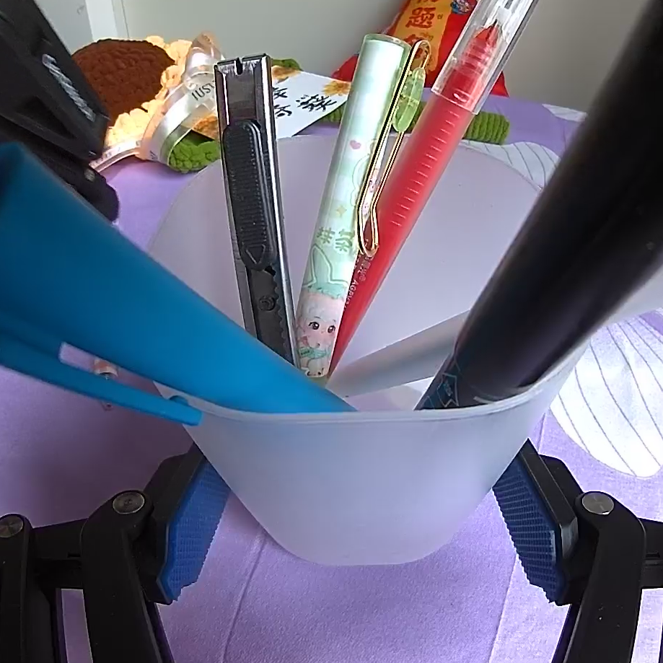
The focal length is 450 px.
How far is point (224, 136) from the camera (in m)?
0.077
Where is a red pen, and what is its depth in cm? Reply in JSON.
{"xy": [438, 153], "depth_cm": 8.3}
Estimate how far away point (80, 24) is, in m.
0.477
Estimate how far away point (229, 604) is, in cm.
10.0
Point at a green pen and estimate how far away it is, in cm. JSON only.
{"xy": [359, 211], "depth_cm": 8.6}
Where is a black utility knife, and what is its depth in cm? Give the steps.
Pixel: (255, 211)
Opposite edges: (228, 213), (281, 208)
Span in pixels = √((281 − 228)² + (213 − 208)²) = 53 px
Actual span ≈ 1.0 cm
Distance = focal length × actual span / span in pixels = 450 × 1.0 / 53 = 8.5 cm
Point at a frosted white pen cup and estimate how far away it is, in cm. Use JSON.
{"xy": [366, 477], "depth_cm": 6.8}
